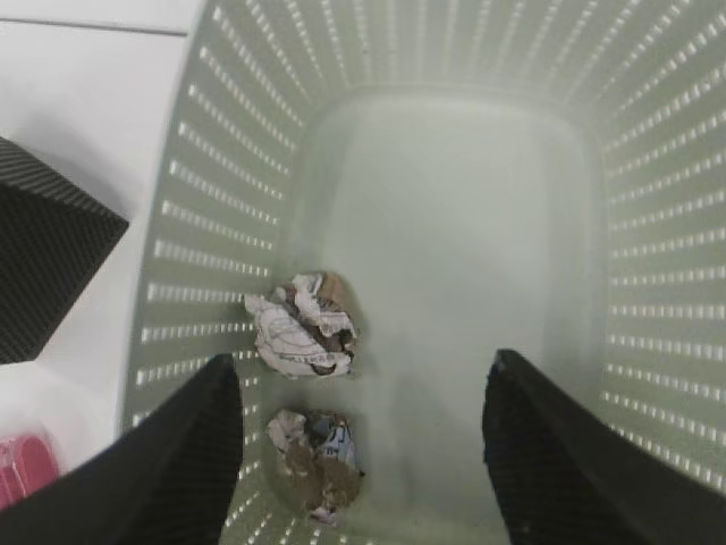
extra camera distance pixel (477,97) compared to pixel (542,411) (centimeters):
13.6
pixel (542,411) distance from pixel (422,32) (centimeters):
15.4
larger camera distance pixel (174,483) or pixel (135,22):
pixel (135,22)
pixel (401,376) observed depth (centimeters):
22.2
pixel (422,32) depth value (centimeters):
20.3
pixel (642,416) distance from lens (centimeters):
18.1
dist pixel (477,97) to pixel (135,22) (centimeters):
15.4
